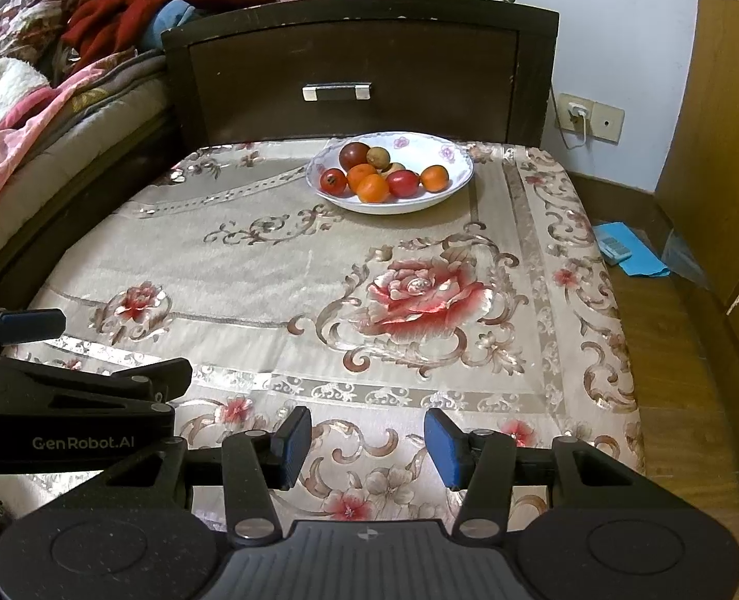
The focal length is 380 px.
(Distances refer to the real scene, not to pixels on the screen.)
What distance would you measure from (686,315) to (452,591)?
2.910ft

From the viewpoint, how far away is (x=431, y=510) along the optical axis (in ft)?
0.599

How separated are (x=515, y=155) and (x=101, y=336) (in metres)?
0.514

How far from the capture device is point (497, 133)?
0.450 metres

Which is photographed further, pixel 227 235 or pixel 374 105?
pixel 374 105

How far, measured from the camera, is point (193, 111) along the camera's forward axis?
0.499m

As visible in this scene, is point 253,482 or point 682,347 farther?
point 682,347

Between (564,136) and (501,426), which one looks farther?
(564,136)

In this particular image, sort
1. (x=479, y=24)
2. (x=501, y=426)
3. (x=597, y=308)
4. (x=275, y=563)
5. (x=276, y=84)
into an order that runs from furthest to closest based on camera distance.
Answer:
(x=276, y=84), (x=479, y=24), (x=597, y=308), (x=501, y=426), (x=275, y=563)

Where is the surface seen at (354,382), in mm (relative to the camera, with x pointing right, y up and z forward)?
(-10, -54, 247)

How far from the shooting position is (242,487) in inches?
2.58

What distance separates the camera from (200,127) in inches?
20.37

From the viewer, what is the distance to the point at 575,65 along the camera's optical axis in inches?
24.88

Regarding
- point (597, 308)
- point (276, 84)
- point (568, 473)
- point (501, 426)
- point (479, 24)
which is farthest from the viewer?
point (276, 84)

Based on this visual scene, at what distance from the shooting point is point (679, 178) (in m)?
0.640

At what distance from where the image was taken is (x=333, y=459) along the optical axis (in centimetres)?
21.0

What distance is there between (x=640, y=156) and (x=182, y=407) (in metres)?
1.031

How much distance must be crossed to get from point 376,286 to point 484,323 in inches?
3.58

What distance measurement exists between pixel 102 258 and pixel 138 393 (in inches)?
13.69

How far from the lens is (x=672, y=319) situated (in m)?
0.611

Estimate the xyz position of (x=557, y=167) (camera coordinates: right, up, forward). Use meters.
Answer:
(0.245, 0.177, 0.438)

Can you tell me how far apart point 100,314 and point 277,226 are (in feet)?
0.666

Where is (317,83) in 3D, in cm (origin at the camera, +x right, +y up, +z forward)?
(-6.9, 28.9, 44.9)
